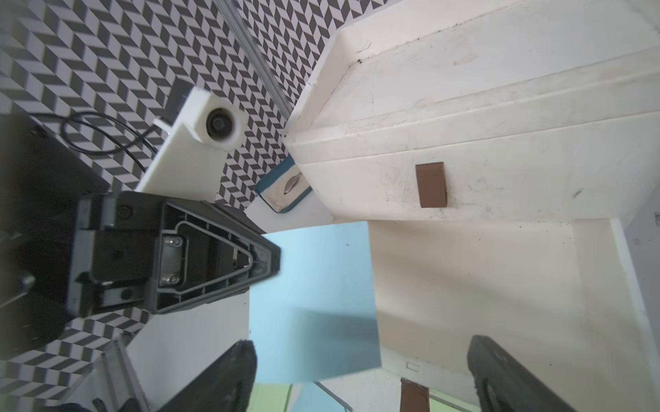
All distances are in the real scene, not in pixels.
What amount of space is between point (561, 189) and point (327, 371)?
0.179m

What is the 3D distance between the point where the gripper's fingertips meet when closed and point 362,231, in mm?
53

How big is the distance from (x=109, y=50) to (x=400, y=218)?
2.039 feet

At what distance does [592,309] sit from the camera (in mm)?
173

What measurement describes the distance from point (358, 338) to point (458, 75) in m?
0.202

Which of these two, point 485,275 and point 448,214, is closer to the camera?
point 448,214

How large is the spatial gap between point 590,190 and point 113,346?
31.55 inches

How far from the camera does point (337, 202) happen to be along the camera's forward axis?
23.9cm

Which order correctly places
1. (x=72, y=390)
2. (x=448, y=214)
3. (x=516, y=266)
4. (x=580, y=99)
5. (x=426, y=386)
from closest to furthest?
(x=580, y=99), (x=426, y=386), (x=448, y=214), (x=516, y=266), (x=72, y=390)

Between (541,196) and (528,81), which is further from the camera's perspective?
(541,196)

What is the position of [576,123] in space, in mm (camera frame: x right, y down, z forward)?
(124, -44, 121)

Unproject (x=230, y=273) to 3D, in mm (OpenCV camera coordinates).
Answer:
(-64, 33, 133)

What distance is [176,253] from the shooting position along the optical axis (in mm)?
146

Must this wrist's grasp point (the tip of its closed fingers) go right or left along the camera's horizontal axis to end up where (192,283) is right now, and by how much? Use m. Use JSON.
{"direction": "left", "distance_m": 0.096}

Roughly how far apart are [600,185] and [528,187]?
0.036 meters

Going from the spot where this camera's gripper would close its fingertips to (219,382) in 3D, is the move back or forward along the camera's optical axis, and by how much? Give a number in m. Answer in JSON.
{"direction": "back", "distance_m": 0.024}

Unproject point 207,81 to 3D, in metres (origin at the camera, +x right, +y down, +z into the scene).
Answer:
(-0.333, -0.305, 0.574)

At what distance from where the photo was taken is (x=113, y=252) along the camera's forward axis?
0.431ft

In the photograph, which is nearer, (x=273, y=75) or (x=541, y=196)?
(x=541, y=196)

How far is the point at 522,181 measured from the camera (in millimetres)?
155

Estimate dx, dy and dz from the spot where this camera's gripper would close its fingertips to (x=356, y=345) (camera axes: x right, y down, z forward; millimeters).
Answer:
(3, 13, 25)

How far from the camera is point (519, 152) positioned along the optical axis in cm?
14.2

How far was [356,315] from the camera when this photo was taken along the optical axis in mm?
121

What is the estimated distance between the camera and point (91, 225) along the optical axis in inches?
5.07

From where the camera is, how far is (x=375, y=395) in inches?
10.74

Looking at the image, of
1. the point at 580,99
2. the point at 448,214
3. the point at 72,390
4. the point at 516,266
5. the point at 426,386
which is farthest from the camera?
the point at 72,390
